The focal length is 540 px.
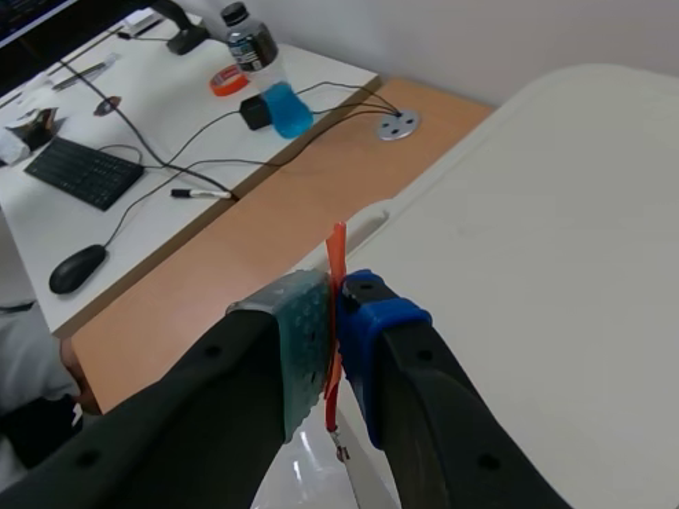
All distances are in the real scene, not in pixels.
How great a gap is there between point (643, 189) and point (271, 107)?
70.7 centimetres

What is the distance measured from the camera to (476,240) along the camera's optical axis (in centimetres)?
37.4

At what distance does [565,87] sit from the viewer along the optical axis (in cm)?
44.2

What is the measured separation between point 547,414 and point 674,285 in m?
0.11

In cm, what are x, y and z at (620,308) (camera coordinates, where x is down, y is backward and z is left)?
(3.2, -30.0, -16.4)

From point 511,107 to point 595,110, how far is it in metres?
0.07

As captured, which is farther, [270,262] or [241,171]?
[241,171]

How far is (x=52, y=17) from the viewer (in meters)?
1.13

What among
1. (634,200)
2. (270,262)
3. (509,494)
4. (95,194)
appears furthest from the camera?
(95,194)

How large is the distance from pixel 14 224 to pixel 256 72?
630 millimetres

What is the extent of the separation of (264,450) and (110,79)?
158.4 centimetres

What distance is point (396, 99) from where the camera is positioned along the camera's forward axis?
3.024ft

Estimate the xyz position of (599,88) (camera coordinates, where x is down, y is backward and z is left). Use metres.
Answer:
(-0.135, -0.425, -0.212)

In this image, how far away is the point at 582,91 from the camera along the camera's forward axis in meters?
0.43

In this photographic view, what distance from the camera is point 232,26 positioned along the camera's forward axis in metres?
0.83

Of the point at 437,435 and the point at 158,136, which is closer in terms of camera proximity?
the point at 437,435

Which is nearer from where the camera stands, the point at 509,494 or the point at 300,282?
the point at 509,494

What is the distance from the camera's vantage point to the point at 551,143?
40.5 cm

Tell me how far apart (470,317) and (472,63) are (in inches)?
22.22

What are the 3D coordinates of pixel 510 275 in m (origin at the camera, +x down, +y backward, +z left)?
(0.014, -0.345, -0.112)

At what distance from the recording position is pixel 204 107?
1.16 metres

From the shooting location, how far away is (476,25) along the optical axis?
0.73 metres

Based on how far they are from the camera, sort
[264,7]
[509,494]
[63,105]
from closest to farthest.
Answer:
[509,494], [264,7], [63,105]
